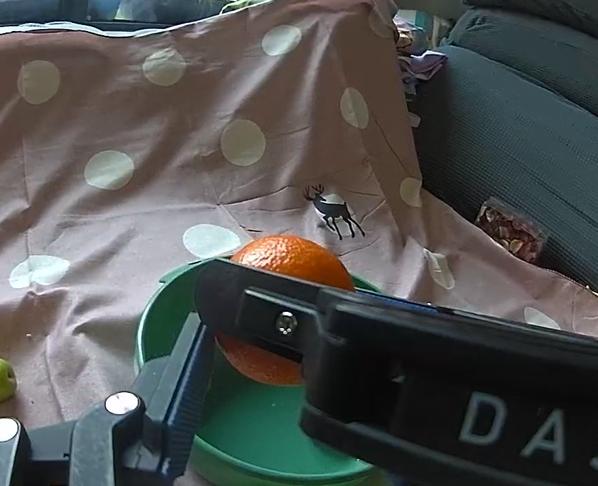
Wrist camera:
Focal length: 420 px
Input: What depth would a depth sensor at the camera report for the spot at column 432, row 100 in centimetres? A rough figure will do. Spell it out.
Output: Seventy-eight centimetres.
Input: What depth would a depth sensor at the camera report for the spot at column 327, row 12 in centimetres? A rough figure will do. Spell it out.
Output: Sixty-three centimetres.
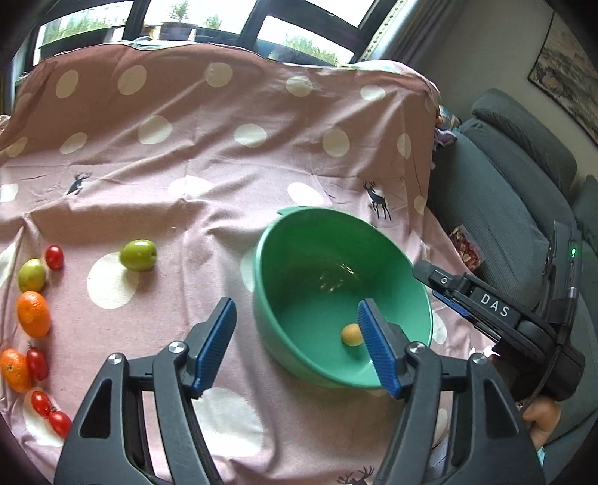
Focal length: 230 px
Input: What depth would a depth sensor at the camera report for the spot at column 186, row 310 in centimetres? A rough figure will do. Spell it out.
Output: Nineteen centimetres.
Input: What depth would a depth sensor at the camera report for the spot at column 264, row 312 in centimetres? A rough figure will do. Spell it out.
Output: Sixteen centimetres.
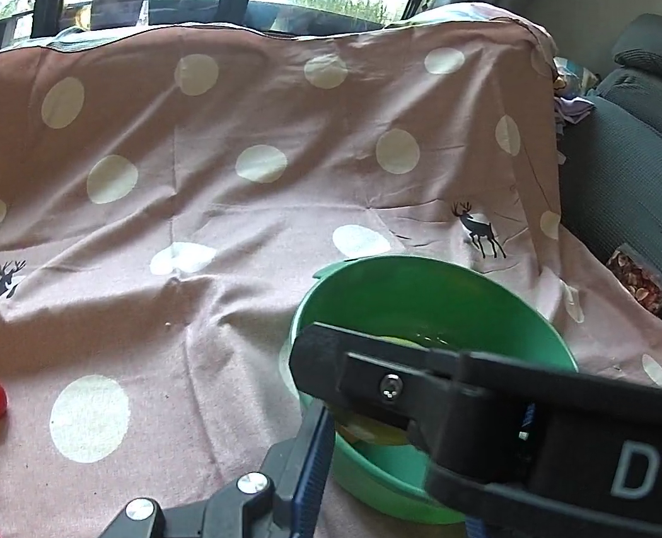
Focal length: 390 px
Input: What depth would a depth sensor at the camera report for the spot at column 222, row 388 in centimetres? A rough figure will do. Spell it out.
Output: Twenty-four centimetres.
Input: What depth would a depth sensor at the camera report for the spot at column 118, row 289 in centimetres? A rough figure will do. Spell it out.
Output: Twenty-eight centimetres.
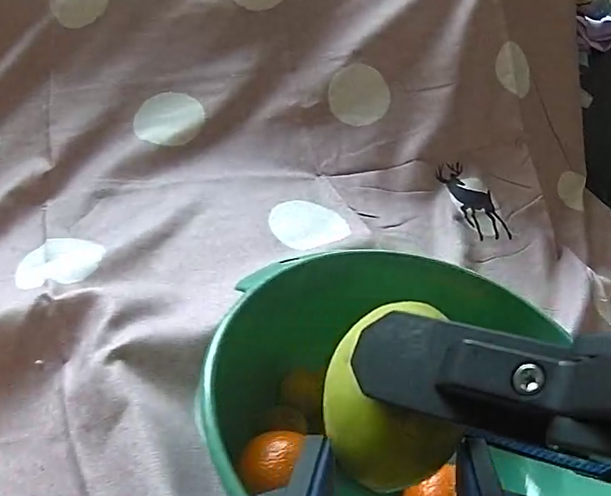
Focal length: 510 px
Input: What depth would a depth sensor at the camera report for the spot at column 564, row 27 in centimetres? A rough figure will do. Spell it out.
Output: Fifty-six centimetres.
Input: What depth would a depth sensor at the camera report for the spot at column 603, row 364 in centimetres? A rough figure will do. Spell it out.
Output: Six centimetres.
